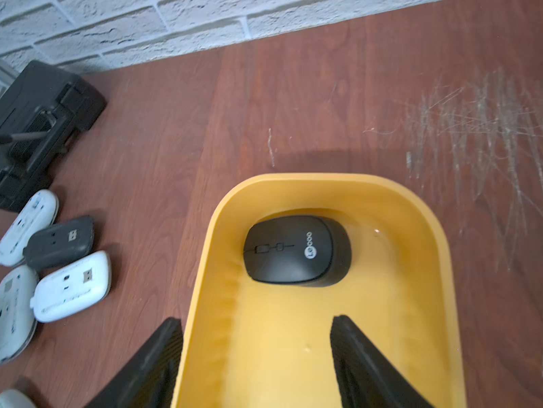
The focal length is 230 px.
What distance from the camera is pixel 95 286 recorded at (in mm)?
250

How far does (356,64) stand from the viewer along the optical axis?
0.289m

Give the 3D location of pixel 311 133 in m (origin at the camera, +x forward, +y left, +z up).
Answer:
(0.271, -0.046, 0.077)

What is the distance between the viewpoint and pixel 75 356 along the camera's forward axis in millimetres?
253

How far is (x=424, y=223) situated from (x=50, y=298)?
1.273ft

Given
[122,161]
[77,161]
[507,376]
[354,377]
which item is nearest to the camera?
[354,377]

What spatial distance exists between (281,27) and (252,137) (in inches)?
7.38

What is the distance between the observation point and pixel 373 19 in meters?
0.306

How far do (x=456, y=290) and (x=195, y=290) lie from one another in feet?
0.670

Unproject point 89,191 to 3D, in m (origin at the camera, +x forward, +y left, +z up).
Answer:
(0.334, 0.281, 0.018)

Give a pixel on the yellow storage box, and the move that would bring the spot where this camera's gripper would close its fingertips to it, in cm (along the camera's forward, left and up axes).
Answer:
(436, 226), offset (5.2, -10.7, 3.6)

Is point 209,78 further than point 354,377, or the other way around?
point 209,78

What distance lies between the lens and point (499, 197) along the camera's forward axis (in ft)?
0.670

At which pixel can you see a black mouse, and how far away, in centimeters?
(295, 251), 19.5 centimeters

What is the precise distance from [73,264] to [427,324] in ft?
1.185

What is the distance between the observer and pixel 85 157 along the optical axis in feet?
1.191

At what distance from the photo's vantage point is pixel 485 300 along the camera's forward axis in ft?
0.604

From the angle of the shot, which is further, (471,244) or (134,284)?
(134,284)

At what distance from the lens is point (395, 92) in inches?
10.32
